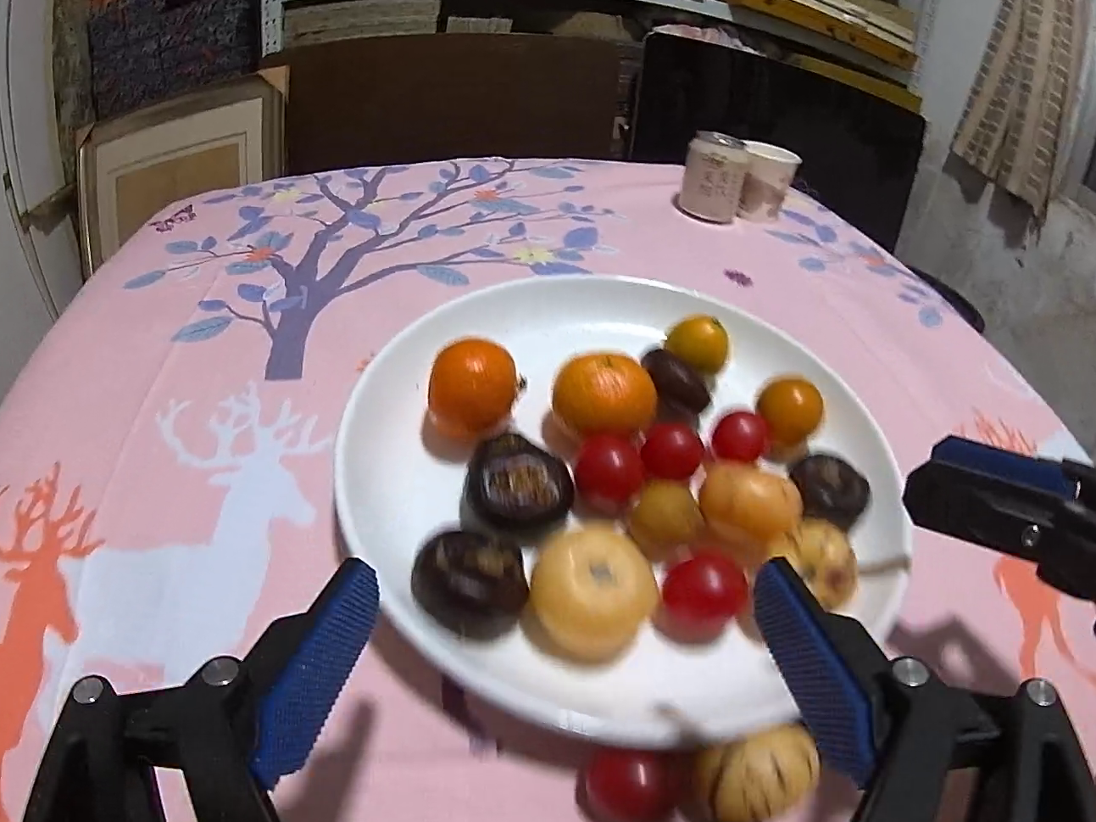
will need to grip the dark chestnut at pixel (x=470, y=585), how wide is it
39 mm
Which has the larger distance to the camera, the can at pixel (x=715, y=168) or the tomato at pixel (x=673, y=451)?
the can
